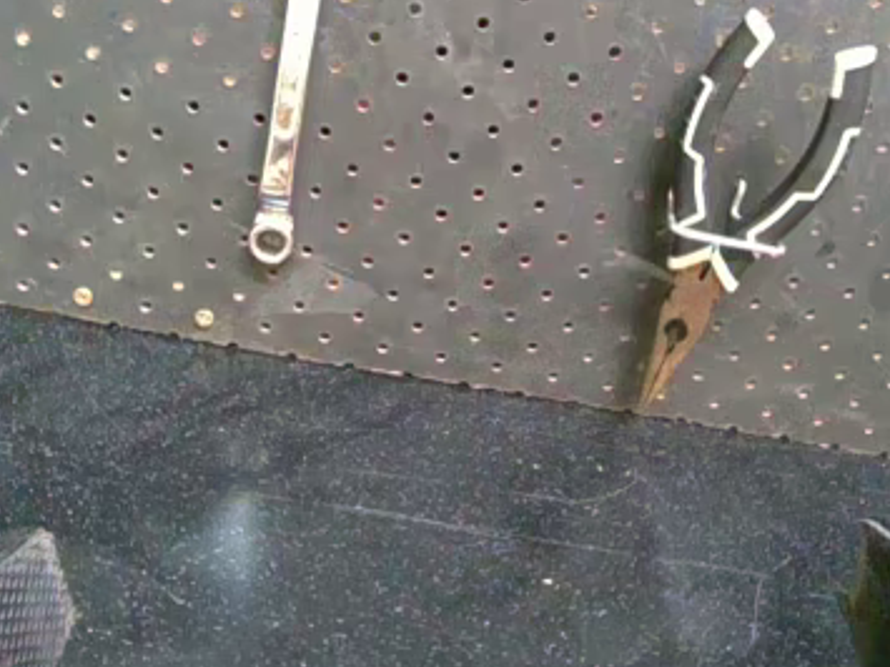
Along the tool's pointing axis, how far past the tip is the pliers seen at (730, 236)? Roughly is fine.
23 centimeters
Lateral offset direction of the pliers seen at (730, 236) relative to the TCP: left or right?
right
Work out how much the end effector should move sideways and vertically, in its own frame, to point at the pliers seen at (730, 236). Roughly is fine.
right by 10 centimeters, down by 6 centimeters
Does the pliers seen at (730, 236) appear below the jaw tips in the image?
no
